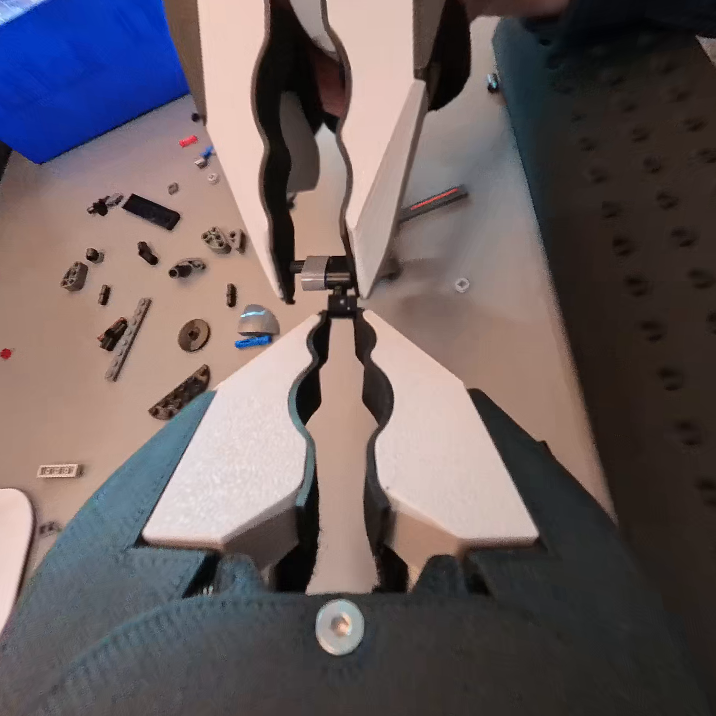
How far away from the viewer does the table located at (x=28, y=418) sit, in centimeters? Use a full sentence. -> The table located at (x=28, y=418) has a depth from the camera of 27.7 cm.
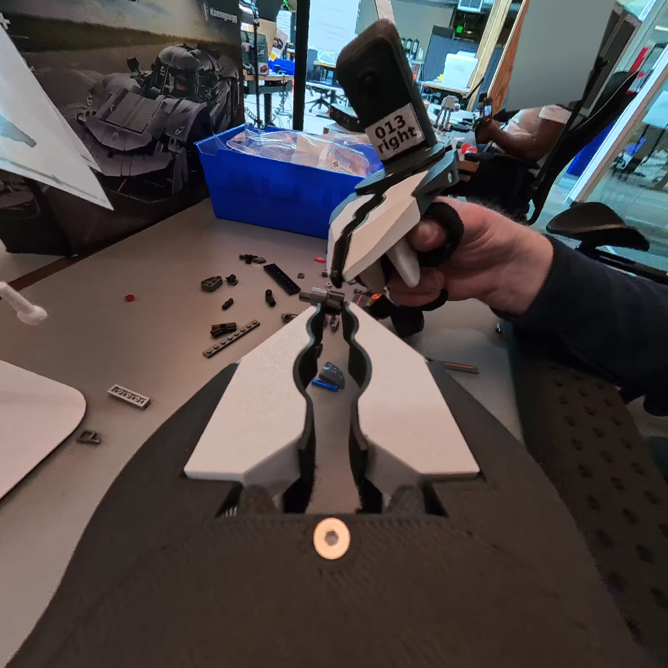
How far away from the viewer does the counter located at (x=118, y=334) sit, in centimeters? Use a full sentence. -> The counter located at (x=118, y=334) has a depth from the camera of 27.3 cm.
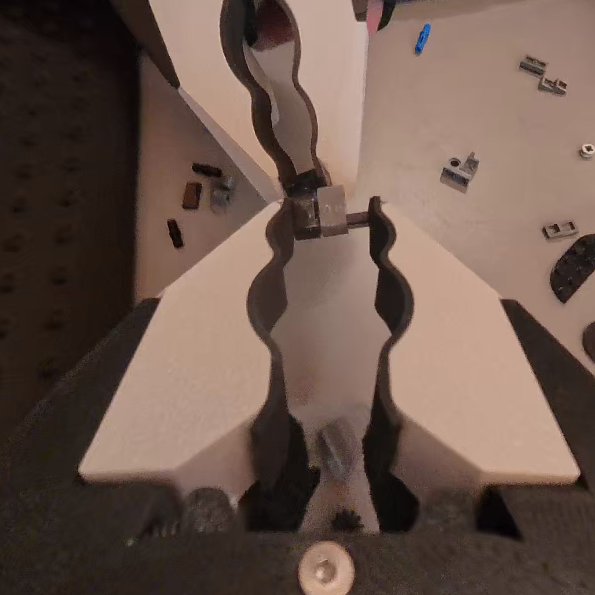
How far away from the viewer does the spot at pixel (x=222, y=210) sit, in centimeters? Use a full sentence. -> The spot at pixel (x=222, y=210) has a depth from the camera of 25.6 cm.
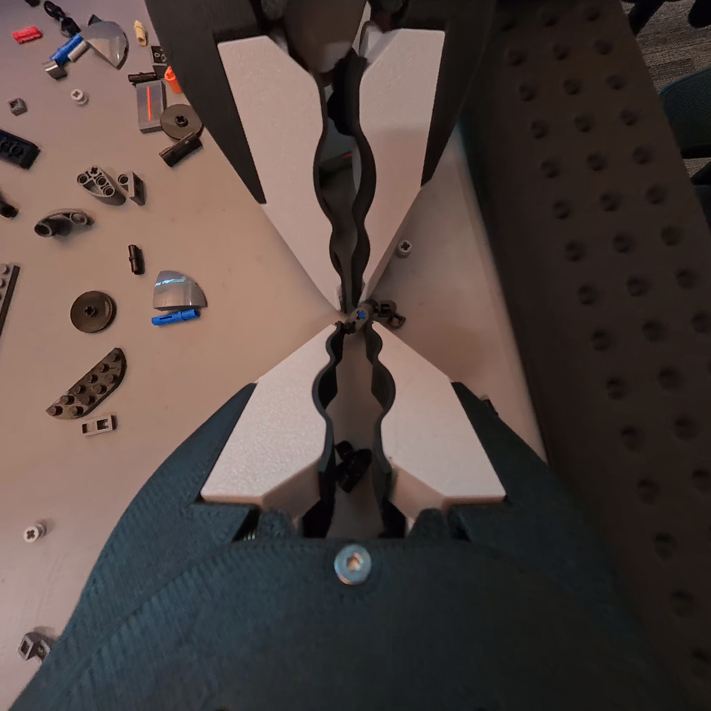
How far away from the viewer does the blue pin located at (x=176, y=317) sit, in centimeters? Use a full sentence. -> The blue pin located at (x=176, y=317) has a depth from the camera of 16.1 cm.
